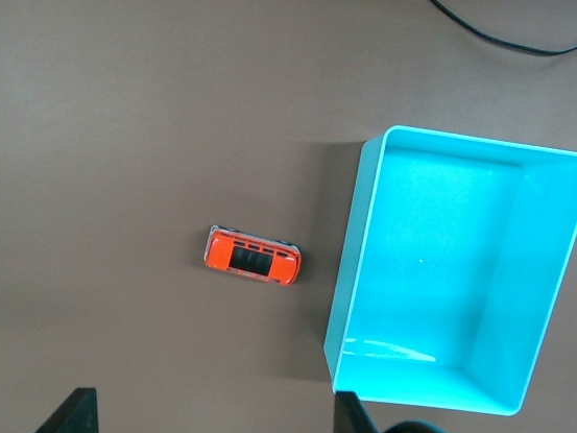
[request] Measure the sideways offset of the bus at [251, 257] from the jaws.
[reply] Right 2.2cm
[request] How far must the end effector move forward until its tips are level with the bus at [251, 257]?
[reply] 33.2cm
